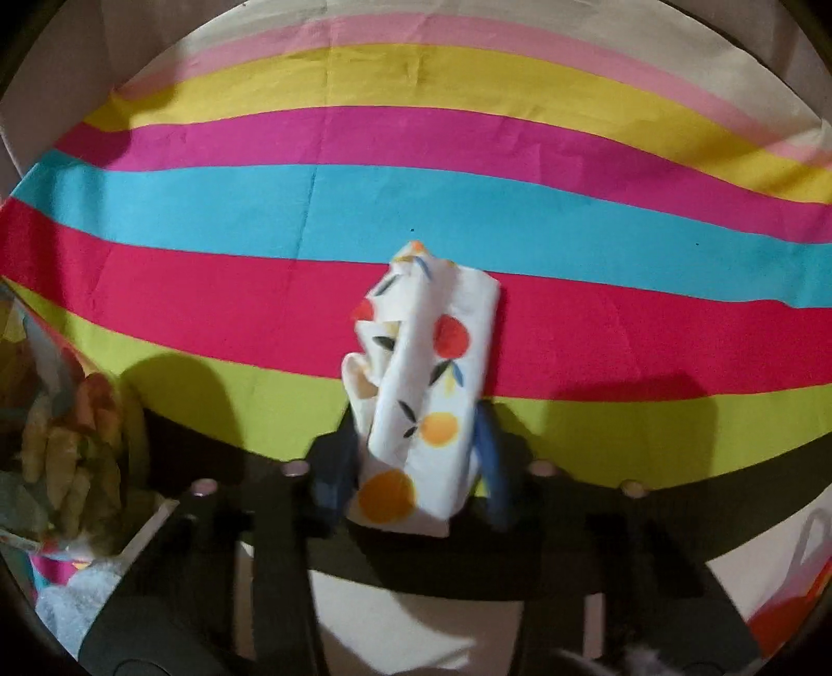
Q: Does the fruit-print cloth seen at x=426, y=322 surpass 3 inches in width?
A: No.
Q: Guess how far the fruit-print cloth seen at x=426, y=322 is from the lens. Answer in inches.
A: Around 4.8 inches.
